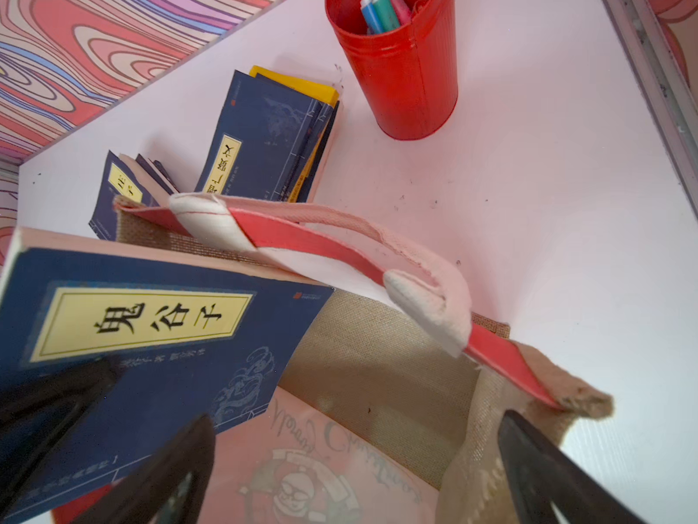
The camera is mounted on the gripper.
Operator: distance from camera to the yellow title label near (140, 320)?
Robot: ~14.3 centimeters
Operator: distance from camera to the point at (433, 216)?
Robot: ~35.0 centimeters
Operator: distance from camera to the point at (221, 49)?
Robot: ~52.5 centimeters
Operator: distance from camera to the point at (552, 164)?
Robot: ~31.0 centimeters
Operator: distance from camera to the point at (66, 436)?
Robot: ~13.6 centimeters
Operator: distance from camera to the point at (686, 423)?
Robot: ~24.6 centimeters
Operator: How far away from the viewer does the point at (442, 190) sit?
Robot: ~35.0 centimeters
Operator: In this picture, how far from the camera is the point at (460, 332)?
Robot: ~10.8 centimeters
